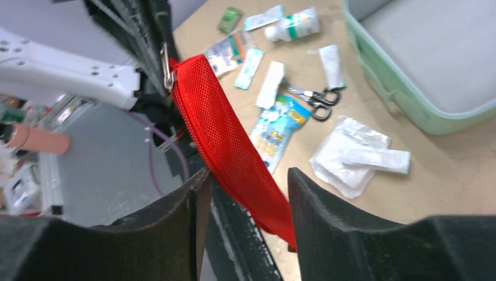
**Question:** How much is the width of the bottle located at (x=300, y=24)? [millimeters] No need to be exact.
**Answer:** 42

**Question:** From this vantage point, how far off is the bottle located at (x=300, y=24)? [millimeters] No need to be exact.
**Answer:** 460

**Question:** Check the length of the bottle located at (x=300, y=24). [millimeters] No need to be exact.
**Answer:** 102

